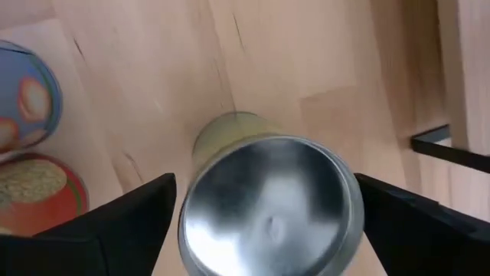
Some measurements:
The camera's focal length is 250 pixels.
1. What translation of the gripper, in its own frame, lands the fingertips on the low teal can? Answer in millimeters. Reply in plain English.
To touch the low teal can, the robot must shift its gripper 130 mm to the left, 28 mm up and 42 mm forward.
